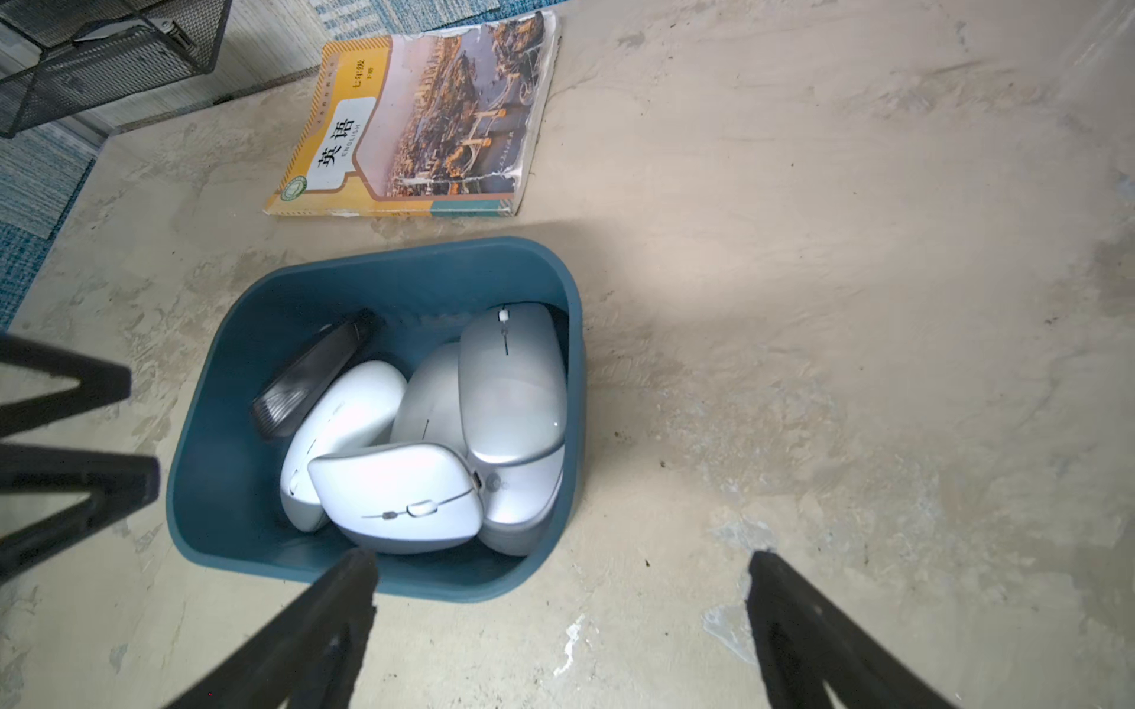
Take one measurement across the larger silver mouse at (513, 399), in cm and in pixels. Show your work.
Real span: about 8.2 cm
Opposite edges: (506, 306), (518, 463)
Apparent span = sqrt((518 - 506)^2 + (463 - 306)^2) = 157 px
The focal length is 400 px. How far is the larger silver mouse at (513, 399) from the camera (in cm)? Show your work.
Distance = focal length * real span / apparent span = 400 * 8.2 / 157 = 20.9 cm
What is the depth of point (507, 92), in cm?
33.3
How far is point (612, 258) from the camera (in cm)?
27.1
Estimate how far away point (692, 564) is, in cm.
20.3
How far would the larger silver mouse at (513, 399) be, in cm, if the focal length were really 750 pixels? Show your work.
Distance = focal length * real span / apparent span = 750 * 8.2 / 157 = 39.2 cm
